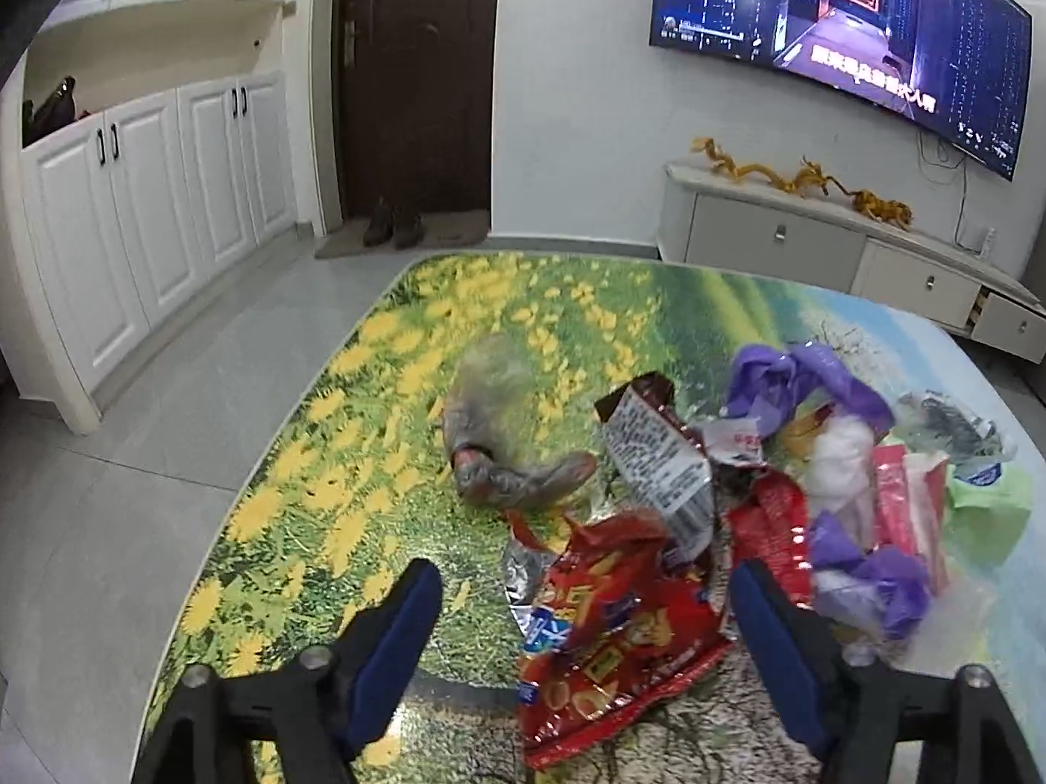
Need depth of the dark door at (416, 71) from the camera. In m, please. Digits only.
1.499

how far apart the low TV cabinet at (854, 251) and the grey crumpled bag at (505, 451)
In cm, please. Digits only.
145.0

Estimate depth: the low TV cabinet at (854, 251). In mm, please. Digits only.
1185

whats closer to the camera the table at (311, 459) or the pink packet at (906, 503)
pink packet

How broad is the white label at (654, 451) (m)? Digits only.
0.034

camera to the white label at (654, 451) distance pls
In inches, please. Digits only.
7.4

